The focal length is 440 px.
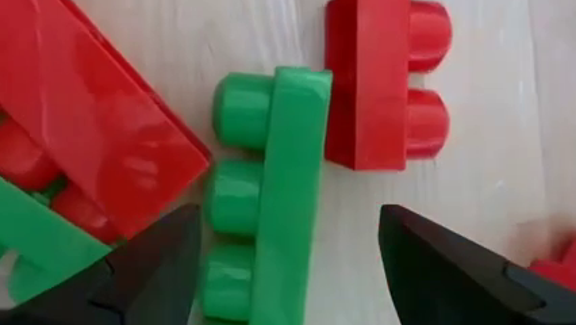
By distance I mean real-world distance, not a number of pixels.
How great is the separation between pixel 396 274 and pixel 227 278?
71 mm

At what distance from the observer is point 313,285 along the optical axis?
0.186m

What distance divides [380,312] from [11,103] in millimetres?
163

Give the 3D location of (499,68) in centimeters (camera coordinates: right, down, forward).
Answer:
(8.6, -3.9, 18.5)

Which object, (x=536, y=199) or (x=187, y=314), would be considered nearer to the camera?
(x=187, y=314)

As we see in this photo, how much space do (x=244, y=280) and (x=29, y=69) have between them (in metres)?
0.100

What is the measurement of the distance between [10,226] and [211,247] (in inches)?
2.83

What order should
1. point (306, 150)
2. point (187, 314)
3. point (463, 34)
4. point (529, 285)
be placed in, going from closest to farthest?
point (529, 285) < point (187, 314) < point (306, 150) < point (463, 34)

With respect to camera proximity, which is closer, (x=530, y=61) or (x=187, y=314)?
(x=187, y=314)

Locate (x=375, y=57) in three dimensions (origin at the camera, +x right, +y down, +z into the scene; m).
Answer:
(0.028, -0.035, 0.145)

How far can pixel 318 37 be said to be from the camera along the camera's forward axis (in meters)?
0.175

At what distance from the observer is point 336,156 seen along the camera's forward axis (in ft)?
0.527

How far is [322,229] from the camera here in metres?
0.184

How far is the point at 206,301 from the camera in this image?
0.498ft

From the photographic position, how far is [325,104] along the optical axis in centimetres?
14.6

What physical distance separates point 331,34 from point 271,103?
0.139ft

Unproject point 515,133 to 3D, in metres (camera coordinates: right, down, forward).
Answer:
(0.094, -0.012, 0.189)

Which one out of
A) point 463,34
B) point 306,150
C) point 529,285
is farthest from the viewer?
point 463,34

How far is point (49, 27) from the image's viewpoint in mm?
132

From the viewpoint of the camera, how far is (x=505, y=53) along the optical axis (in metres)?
0.185

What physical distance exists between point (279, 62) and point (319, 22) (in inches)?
0.90

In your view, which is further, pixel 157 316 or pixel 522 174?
pixel 522 174

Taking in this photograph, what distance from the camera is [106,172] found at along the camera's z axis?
0.139m
